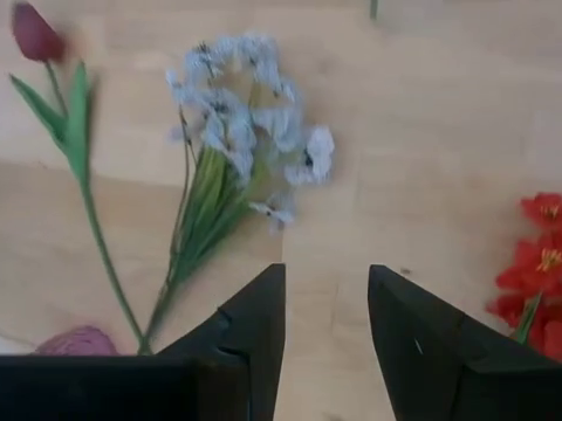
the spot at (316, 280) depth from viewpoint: 283 millimeters
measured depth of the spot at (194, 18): 302 millimeters
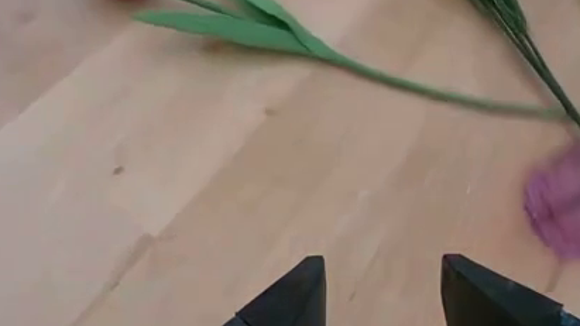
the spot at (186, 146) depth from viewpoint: 256 millimeters
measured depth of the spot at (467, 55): 310 millimeters
